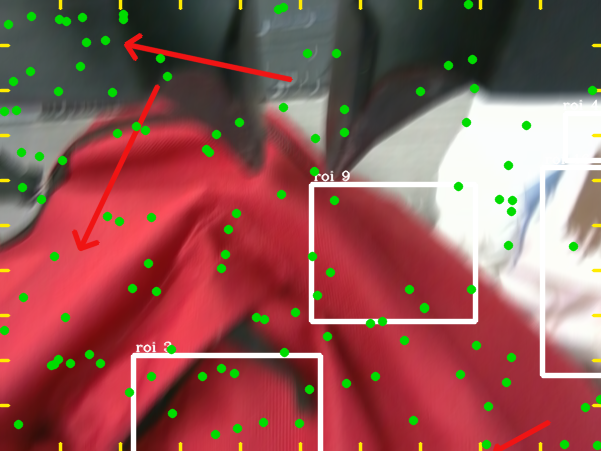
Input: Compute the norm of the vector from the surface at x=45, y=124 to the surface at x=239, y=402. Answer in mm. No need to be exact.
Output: 426 mm
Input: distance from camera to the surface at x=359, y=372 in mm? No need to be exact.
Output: 168 mm
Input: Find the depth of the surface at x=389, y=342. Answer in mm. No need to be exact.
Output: 161 mm
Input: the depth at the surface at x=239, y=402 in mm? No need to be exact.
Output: 181 mm
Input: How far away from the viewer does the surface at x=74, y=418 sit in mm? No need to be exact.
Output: 218 mm
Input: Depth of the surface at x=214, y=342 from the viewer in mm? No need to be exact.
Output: 194 mm
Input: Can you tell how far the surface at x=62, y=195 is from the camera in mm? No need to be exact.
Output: 281 mm
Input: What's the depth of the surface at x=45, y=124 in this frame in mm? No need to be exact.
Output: 468 mm
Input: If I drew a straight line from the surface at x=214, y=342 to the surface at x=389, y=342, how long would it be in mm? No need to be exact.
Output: 78 mm
